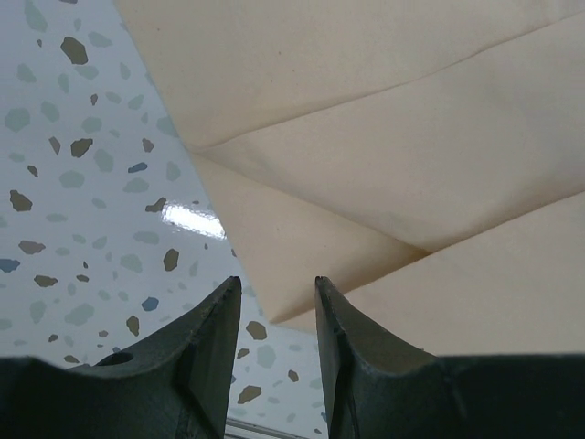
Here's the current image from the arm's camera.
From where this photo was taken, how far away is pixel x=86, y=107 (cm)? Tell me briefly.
Around 27.3 cm.
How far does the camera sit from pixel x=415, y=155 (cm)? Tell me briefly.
Looks like 28.9 cm.
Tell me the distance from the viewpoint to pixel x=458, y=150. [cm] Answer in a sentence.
It's 28.9 cm away.
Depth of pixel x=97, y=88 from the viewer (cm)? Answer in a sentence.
It's 27.0 cm away.
